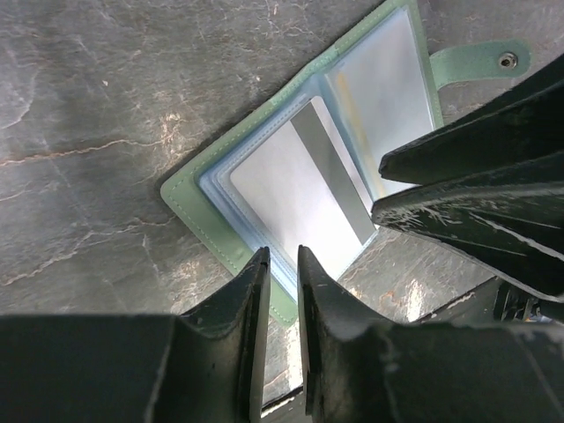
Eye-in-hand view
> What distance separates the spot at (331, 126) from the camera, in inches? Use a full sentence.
From the lens, the spot at (331, 126) is about 6.6 inches away.
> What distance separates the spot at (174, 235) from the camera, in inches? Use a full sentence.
From the lens, the spot at (174, 235) is about 5.6 inches away.
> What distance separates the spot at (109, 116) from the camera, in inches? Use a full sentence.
From the lens, the spot at (109, 116) is about 4.6 inches away.
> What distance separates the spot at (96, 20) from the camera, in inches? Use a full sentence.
From the lens, the spot at (96, 20) is about 4.2 inches away.
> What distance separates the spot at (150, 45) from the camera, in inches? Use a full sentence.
From the lens, the spot at (150, 45) is about 4.7 inches away.
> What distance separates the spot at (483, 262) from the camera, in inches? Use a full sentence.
From the lens, the spot at (483, 262) is about 5.5 inches away.
